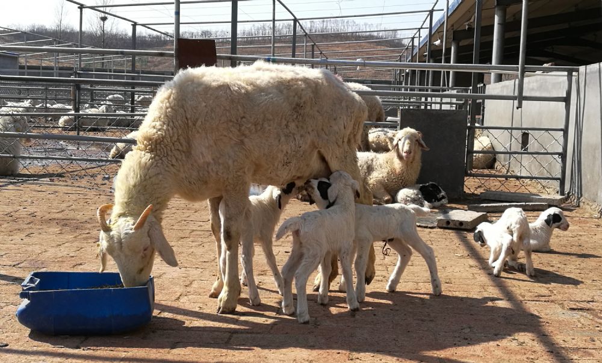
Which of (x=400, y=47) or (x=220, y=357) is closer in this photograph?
(x=220, y=357)

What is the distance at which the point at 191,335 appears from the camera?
4398 mm

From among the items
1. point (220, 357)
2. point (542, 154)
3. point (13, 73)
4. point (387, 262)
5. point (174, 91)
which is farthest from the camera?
point (13, 73)

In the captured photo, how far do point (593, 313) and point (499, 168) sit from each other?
405 inches

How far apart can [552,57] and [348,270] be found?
85.0 feet

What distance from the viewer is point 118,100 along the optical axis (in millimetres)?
21250

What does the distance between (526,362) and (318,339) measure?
52.6 inches

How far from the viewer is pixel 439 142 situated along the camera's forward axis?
11.3 m

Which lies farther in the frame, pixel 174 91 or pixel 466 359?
pixel 174 91

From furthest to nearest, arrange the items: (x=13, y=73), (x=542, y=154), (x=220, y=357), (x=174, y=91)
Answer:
(x=13, y=73) > (x=542, y=154) > (x=174, y=91) > (x=220, y=357)

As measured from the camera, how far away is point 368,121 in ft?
42.8

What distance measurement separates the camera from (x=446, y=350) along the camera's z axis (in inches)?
164

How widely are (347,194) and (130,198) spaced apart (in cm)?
173

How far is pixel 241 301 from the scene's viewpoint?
538 centimetres

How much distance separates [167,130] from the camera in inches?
197

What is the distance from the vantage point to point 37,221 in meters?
8.21

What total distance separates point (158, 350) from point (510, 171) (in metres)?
11.5

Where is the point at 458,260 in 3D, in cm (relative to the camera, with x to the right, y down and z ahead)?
(169, 85, 685)

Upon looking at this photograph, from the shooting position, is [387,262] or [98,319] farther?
[387,262]

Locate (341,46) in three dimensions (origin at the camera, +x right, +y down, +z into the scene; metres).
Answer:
(2.88, -9.60, 45.28)

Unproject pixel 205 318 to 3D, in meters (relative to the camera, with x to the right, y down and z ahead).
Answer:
(-0.72, 1.03, 4.80)

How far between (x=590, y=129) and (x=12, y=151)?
1042 centimetres

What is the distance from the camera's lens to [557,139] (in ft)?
36.6
